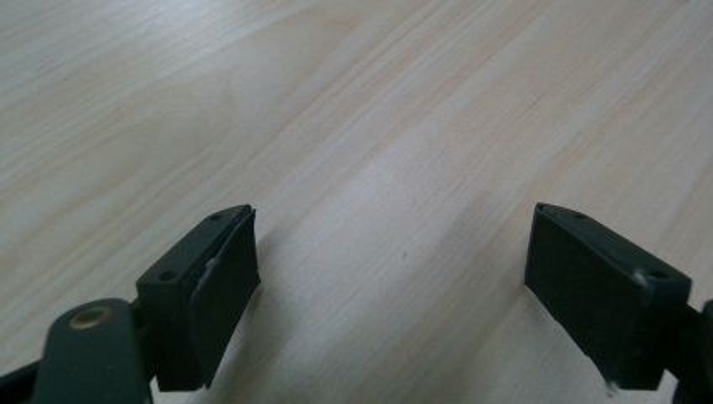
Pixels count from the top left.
**distance the spot at pixel (439, 26) and the spot at pixel (310, 145)
[cm]**
The straight-line distance between the spot at pixel (439, 26) and the spot at pixel (310, 145) is 7.8 cm.

**What's the camera depth reading for the spot at pixel (68, 223)? [cm]**
Seen from the camera, the spot at pixel (68, 223) lies at a depth of 11.3 cm.

**From where this photo was taken, how far away is the spot at pixel (562, 154)? [cm]**
The spot at pixel (562, 154) is at a depth of 12.9 cm.

